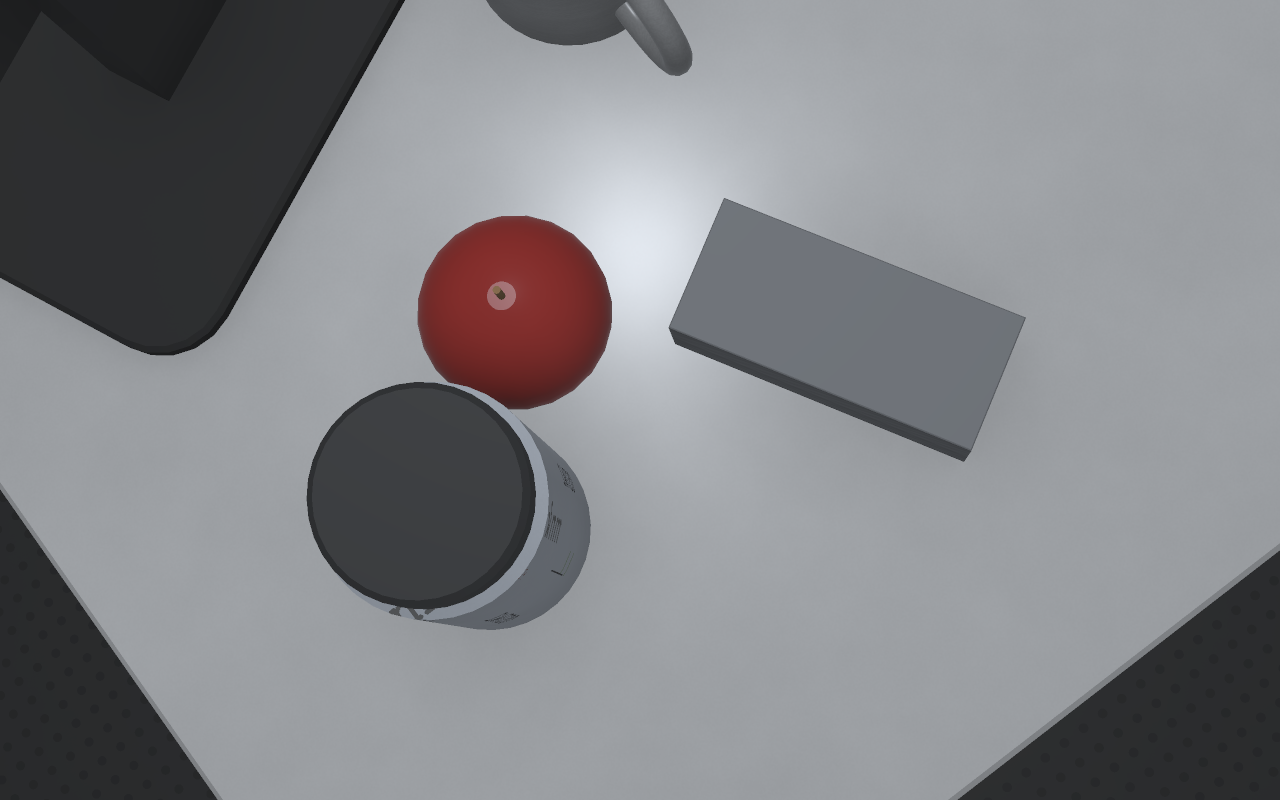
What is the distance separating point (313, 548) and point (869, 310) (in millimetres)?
207

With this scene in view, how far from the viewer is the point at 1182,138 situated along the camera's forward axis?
2.287 ft

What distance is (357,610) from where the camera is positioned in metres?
0.699

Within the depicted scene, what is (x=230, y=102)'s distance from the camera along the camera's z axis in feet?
2.352

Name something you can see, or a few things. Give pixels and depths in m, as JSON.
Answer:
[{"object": "block", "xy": [845, 329], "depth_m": 0.664}]

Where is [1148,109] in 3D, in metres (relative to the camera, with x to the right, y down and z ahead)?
(0.174, -0.099, 0.699)

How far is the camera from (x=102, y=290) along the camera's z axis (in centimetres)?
71.1

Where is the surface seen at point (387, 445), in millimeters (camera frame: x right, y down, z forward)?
(-70, 13, 566)

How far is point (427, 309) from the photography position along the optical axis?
661 millimetres

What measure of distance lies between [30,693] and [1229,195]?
106.3 cm

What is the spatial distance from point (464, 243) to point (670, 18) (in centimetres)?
9.8

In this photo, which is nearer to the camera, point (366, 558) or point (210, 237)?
point (366, 558)

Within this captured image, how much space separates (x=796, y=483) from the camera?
2.270 ft

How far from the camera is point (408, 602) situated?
56.0 centimetres

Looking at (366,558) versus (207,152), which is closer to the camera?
(366,558)

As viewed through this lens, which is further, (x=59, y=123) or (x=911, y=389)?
(x=59, y=123)

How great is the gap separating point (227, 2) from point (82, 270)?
0.352 ft

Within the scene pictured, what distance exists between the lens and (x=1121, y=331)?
2.263 feet
